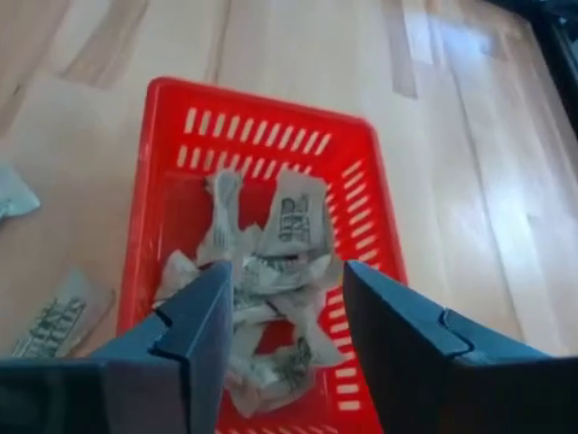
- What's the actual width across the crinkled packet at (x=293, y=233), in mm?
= 29
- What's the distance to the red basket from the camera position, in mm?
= 191
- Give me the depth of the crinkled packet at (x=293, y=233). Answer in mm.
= 197
